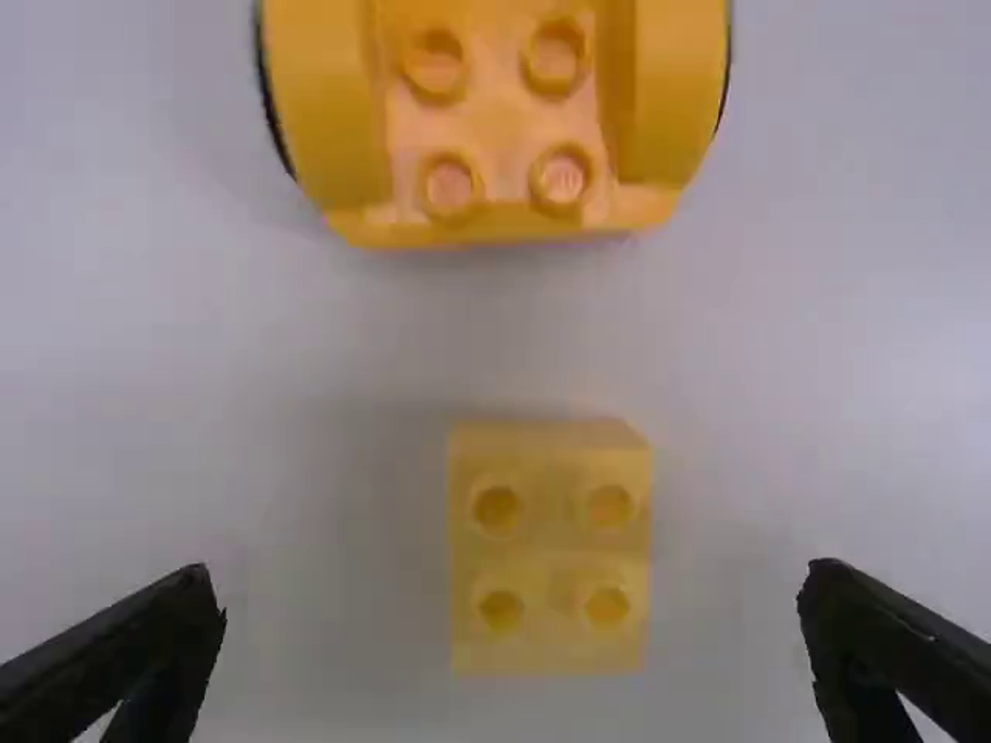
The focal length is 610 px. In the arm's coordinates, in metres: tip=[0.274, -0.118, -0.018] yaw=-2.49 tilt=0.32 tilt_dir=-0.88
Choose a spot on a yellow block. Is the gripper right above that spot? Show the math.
Yellow block: at (550, 548)
Where the gripper would land: (511, 596)
Gap right in the image ≈ 0.005 m
Gap up in the image ≈ 0.009 m
Image right, in the arm's axes = (cos(yaw), sin(yaw)) = (cos(-2.49), sin(-2.49)) = (-0.795, -0.606)
Image up, in the arm's axes = (-sin(yaw), cos(yaw)) = (0.606, -0.795)
Move = gap right × image right + gap up × image up = 0.005 × (-0.795, -0.606) + 0.009 × (0.606, -0.795) = (0.001, -0.010) m
Target = tip + move = (0.274, -0.118) + (0.001, -0.010) = (0.275, -0.128) m
Length of the move = √(0.001² + (-0.010)²) = 0.010 m
Lined up (within 0.02 m)? 0.010 < 0.02, so yes
